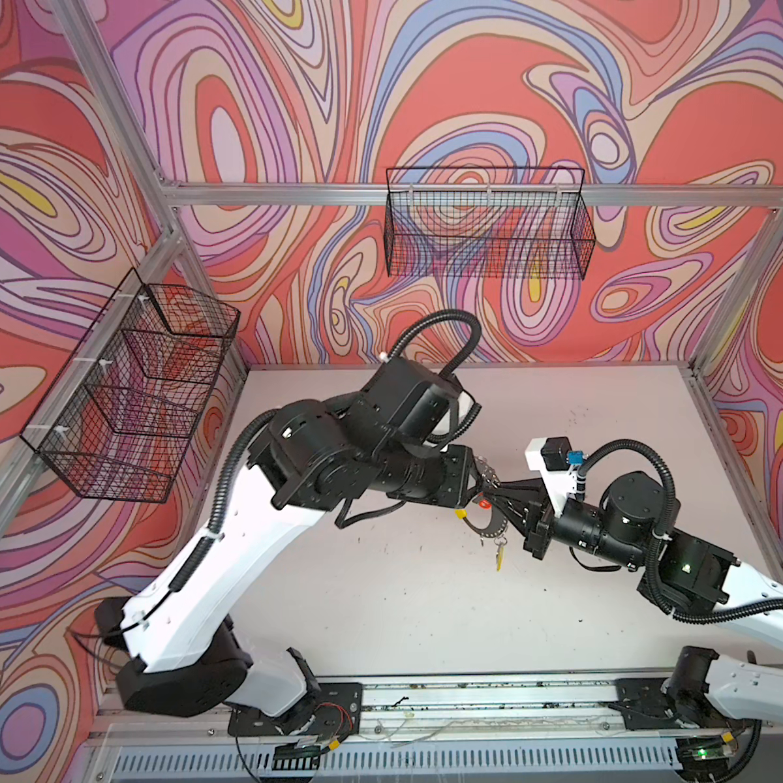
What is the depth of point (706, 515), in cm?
97.6
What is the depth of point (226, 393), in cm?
121.3
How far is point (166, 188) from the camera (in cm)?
89.2
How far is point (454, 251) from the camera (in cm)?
104.9
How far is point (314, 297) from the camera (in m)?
1.123
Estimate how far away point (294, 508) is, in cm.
36.9
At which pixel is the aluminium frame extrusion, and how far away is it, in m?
(175, 185), 0.894 m
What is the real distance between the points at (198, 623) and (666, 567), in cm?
46.5
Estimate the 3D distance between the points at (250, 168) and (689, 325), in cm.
105.5
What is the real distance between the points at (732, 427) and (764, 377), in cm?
16.9
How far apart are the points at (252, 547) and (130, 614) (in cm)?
11.8
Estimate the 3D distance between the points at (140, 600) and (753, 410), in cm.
116.0
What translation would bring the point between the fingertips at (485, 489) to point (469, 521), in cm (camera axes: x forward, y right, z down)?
5.0, -2.0, 5.4
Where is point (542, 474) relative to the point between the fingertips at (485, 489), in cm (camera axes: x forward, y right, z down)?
-8.6, 6.0, -3.1
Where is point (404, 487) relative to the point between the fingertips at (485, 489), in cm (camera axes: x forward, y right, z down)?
-16.9, -9.2, -2.9
